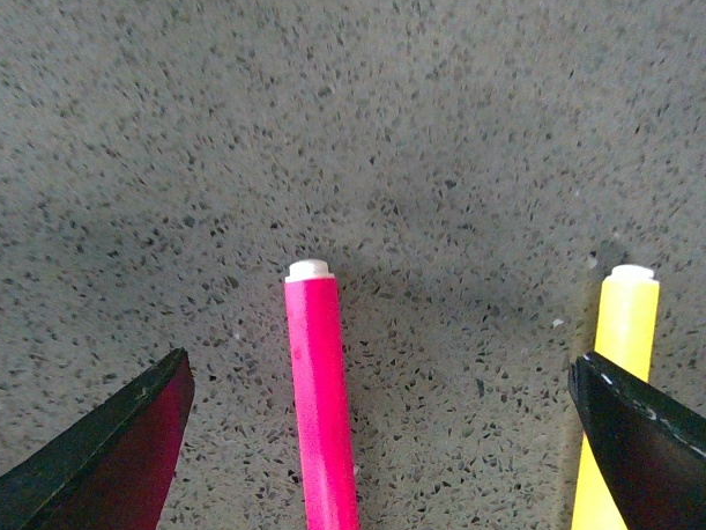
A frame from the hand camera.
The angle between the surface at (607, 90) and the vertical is 90°.
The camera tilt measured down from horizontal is 83°.
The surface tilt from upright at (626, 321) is 49°.
